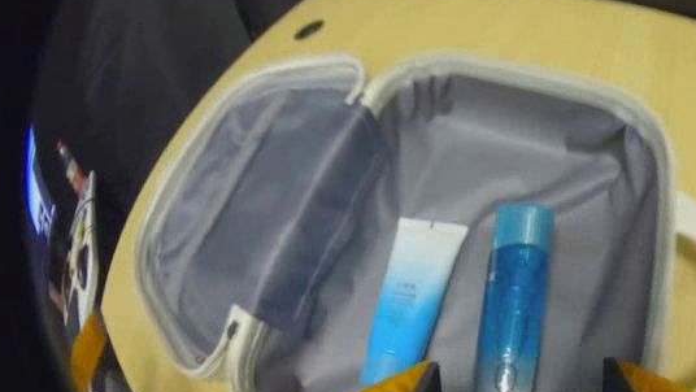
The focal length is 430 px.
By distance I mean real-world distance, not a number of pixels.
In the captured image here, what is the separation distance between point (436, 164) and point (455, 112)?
0.046m

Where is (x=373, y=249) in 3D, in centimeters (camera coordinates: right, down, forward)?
(1.7, 4.0, 28.6)

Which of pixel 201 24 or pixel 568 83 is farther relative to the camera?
pixel 201 24

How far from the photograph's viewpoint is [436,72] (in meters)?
0.280

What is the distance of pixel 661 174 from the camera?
0.179 metres

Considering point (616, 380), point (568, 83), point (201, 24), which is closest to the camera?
point (616, 380)

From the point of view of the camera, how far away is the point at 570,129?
0.250 metres

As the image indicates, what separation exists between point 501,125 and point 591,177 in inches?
3.01

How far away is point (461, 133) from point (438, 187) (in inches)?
2.01

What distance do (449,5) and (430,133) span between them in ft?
0.902

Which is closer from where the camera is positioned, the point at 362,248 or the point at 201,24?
the point at 362,248

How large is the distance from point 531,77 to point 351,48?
262 mm

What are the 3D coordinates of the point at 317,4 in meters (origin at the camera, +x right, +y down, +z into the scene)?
(-0.073, -0.329, 0.606)

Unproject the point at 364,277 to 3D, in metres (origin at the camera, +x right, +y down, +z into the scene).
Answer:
(0.009, 0.060, 0.280)

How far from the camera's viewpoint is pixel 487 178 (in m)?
0.274

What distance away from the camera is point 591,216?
9.09 inches

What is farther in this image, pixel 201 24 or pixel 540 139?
pixel 201 24

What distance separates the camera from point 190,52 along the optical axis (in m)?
0.715

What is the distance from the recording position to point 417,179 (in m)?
0.295

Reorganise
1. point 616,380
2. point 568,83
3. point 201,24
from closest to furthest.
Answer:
1. point 616,380
2. point 568,83
3. point 201,24

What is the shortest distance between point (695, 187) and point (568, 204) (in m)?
0.111

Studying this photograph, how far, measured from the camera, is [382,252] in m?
0.282

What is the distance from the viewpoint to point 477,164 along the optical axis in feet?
0.927
